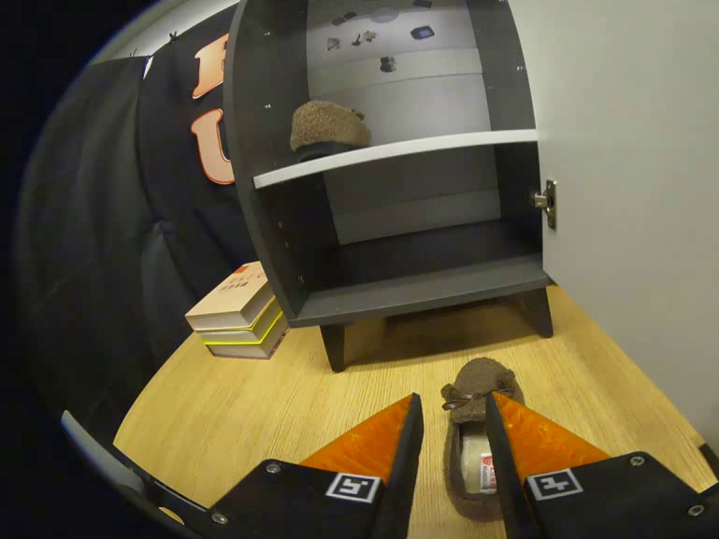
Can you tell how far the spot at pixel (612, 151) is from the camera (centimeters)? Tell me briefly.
Seen from the camera, the spot at pixel (612, 151) lies at a depth of 14.0 centimeters.
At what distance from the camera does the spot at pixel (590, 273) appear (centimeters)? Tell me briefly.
The estimated depth of the spot at pixel (590, 273) from the camera is 20.4 centimeters.
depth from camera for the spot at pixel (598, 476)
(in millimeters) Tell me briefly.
The estimated depth of the spot at pixel (598, 476) from the camera is 42 millimeters.
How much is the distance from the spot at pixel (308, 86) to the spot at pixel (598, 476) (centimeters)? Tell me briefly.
Going straight from the spot at pixel (308, 86) to the spot at pixel (598, 476) covers 68.7 centimeters.
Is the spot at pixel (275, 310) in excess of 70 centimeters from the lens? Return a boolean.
false
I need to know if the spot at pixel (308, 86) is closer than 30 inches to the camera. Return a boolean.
true
